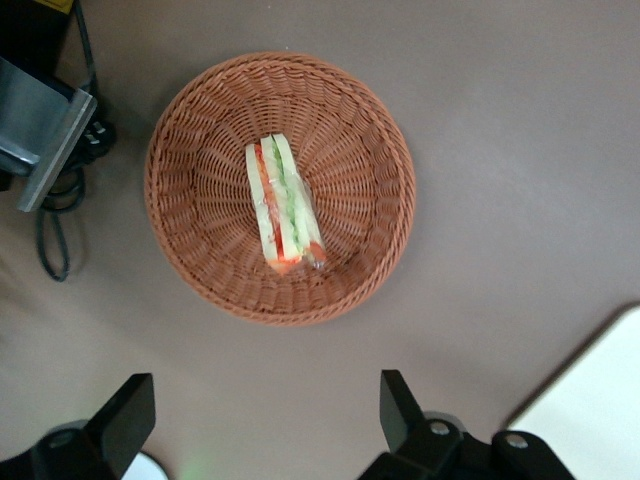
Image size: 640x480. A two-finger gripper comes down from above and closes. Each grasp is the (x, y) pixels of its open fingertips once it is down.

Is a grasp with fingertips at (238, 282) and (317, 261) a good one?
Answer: No

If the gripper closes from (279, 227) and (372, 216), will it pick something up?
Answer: No

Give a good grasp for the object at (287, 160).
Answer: [[256, 239], [320, 227]]

